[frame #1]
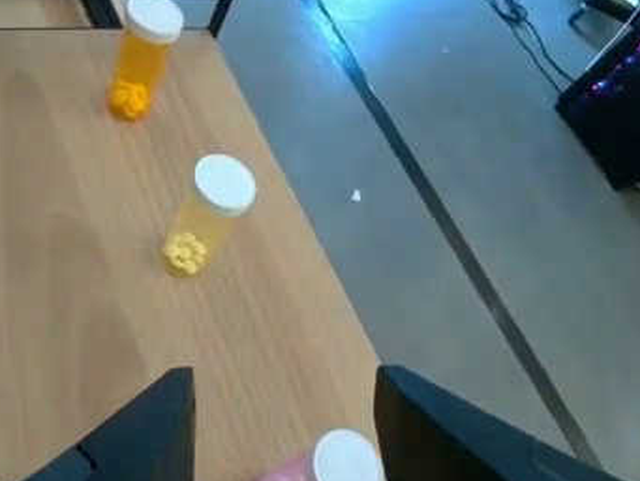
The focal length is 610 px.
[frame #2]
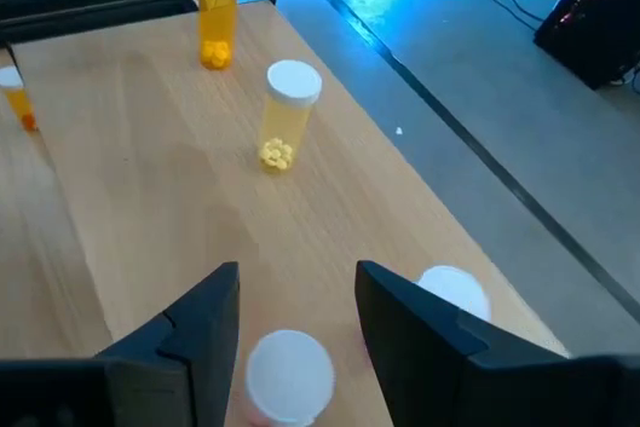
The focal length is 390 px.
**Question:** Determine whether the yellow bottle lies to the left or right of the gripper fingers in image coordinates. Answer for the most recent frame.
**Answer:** Left

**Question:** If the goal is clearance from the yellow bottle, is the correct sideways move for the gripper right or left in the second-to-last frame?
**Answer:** Right

